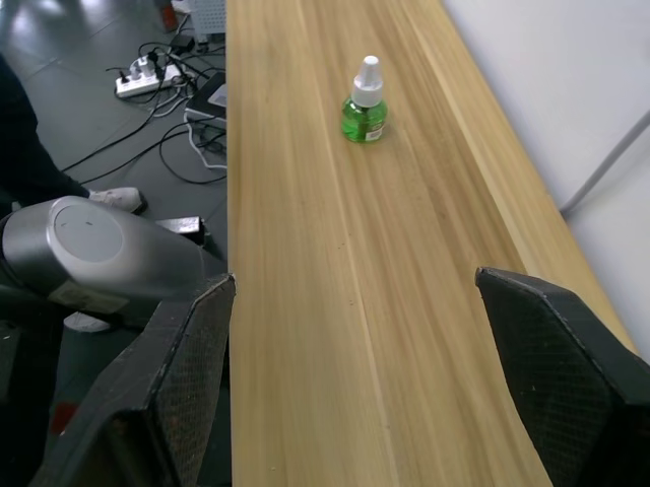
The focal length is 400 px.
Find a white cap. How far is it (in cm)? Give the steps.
Location: (367, 90)
Edges: (365, 107), (369, 56)
Span in the image = √((369 − 365)² + (107 − 56)²) = 51 px
Actual span ≈ 4.6 cm
Depth = focal length × actual span / span in the image = 400 × 4.6 / 51 = 36.1 cm
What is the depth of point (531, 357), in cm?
7.9
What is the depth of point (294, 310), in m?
0.331
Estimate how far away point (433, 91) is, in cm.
49.1
